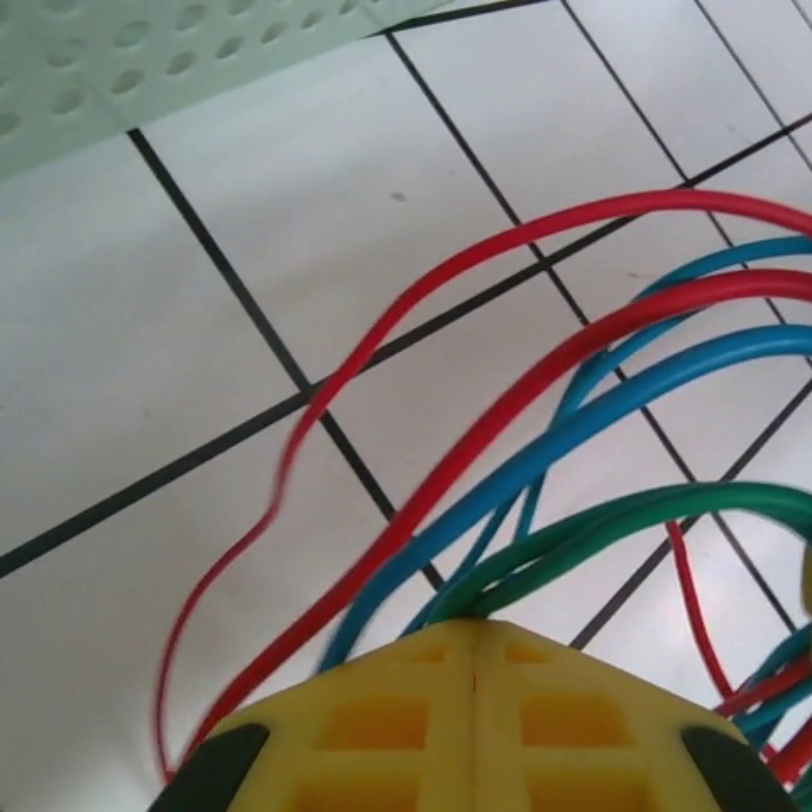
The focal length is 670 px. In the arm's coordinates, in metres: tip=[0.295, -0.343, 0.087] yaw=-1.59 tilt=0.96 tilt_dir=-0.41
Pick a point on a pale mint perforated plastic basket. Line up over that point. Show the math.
Pale mint perforated plastic basket: at (34, 80)
Going straight down, the gripper lands at: (317, 668)
Offset right in the picture ~ -0.079 m
Offset up in the picture ~ 0.109 m
Picture right, in the arm's axes = (cos(yaw), sin(yaw)) = (cos(-1.59), sin(-1.59)) = (-0.019, -1.000)
Picture up, in the arm's axes = (-sin(yaw), cos(yaw)) = (1.000, -0.019)
Move = offset right * picture right + offset up * picture up = -0.079 * (-0.019, -1.000) + 0.109 * (1.000, -0.019) = (0.111, 0.077) m
New position = tip + move = (0.295, -0.343) + (0.111, 0.077) = (0.406, -0.266) m
Distance to move = sqrt(0.111**2 + 0.077**2) = 0.135 m
Lined up to begin with (within 0.02 m)? 0.135 >= 0.02, so no
